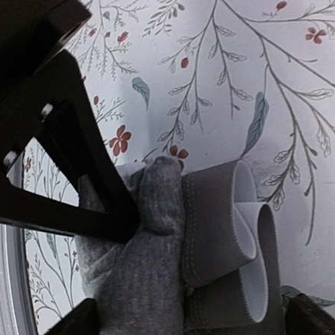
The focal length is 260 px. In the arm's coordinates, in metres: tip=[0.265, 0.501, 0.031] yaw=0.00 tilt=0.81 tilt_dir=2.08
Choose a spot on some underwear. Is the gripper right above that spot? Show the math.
Underwear: at (140, 292)
Spot straight below the gripper: (194, 312)
Error right in the image ~ -0.011 m
Error up in the image ~ 0.011 m
Image right, in the arm's axes = (cos(yaw), sin(yaw)) = (cos(0.00), sin(0.00)) = (1.000, 0.000)
Image up, in the arm's axes = (-sin(yaw), cos(yaw)) = (0.000, 1.000)
Move = error right * image right + error up * image up = -0.011 * (1.000, 0.000) + 0.011 * (0.000, 1.000) = (-0.011, 0.011) m
Target = tip + move = (0.265, 0.501) + (-0.011, 0.011) = (0.254, 0.512) m
Length of the move = sqrt((-0.011)**2 + 0.011**2) = 0.016 m
Lined up (within 0.02 m)? 0.016 < 0.02, so yes
